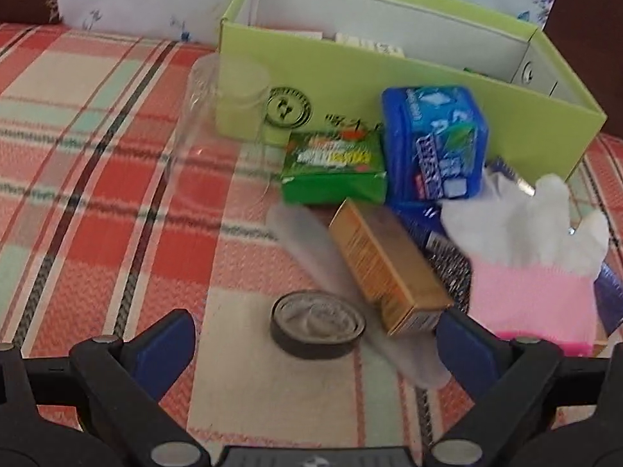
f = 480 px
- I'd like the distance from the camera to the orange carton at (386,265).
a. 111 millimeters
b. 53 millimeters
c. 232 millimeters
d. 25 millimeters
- c
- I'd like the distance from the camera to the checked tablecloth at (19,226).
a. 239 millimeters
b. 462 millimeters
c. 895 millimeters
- a
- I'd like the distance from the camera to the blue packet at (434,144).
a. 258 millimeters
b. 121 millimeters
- a
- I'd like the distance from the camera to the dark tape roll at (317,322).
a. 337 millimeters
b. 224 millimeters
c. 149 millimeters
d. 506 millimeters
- b
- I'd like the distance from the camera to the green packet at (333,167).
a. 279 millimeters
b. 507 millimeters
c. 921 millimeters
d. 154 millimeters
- a
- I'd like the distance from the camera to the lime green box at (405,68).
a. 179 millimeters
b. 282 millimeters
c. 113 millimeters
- b
